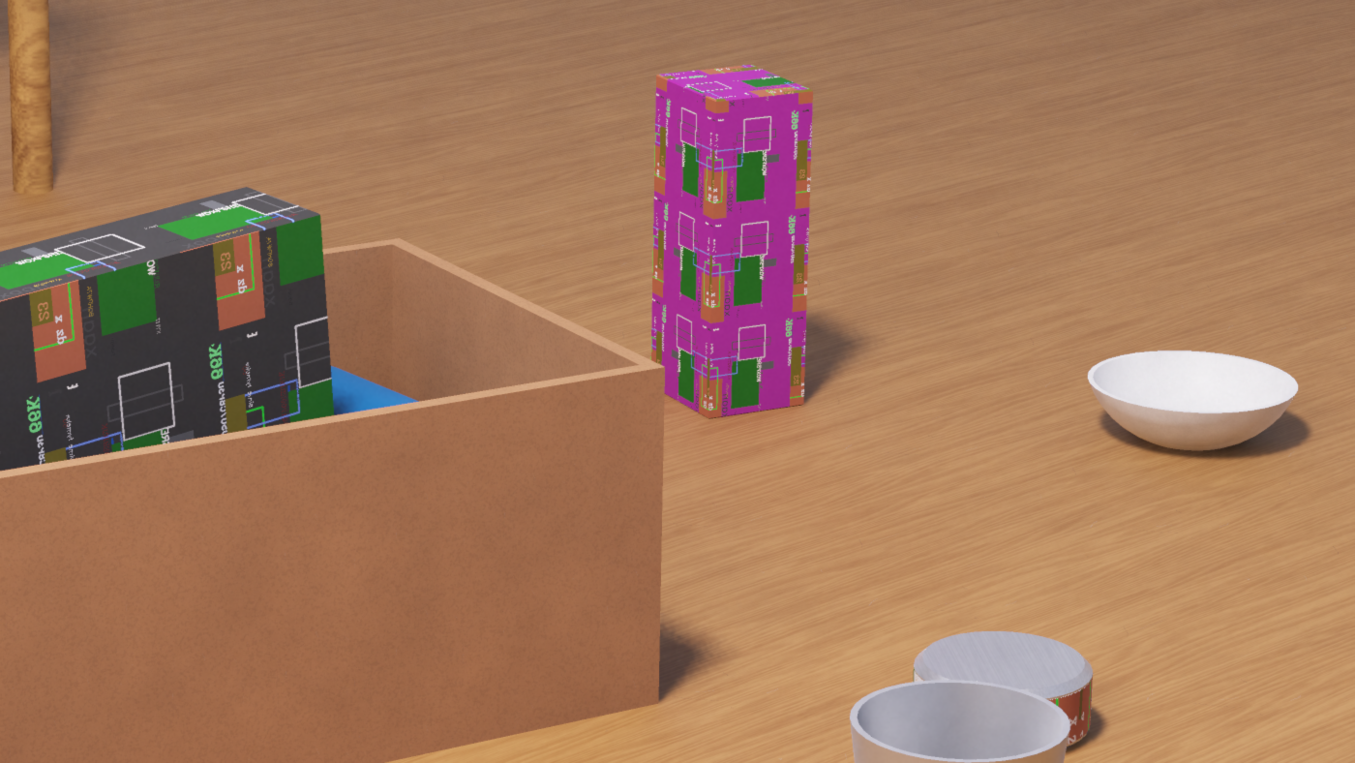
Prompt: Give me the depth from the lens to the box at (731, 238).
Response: ~2.42m

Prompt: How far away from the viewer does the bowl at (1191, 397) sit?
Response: ~2.47m

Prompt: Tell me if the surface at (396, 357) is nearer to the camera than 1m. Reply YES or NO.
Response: NO

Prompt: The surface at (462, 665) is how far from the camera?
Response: ~1.95m

